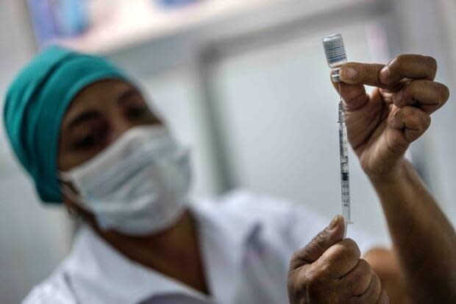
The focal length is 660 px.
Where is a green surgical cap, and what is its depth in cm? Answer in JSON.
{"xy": [48, 110], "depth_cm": 74.8}
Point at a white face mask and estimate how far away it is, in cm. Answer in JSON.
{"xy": [134, 182], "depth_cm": 78.3}
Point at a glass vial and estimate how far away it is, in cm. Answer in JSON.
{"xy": [335, 54], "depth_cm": 46.8}
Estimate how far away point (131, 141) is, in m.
0.781
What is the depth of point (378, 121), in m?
0.531
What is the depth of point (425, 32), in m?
1.051
